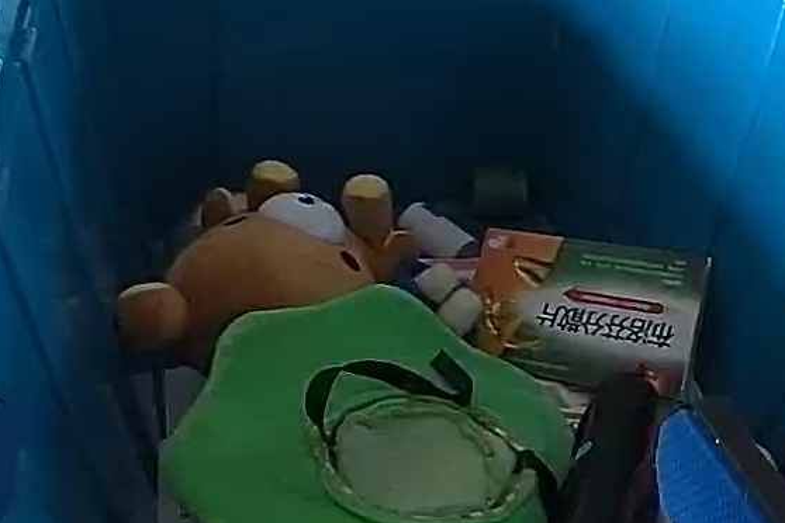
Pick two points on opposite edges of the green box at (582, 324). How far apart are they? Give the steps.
Real span ≈ 8.6 cm
Edges: (574, 386), (594, 242)
Apparent span = √((594 - 574)² + (386 - 242)²) = 145 px
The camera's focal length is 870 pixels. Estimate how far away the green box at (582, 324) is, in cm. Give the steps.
Depth = focal length × real span / apparent span = 870 × 8.6 / 145 = 51.6 cm
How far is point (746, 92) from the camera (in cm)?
43.5
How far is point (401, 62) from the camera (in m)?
0.638
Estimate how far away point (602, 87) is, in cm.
58.9
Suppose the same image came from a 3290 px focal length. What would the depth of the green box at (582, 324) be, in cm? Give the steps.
Depth = focal length × real span / apparent span = 3290 × 8.6 / 145 = 195.1 cm
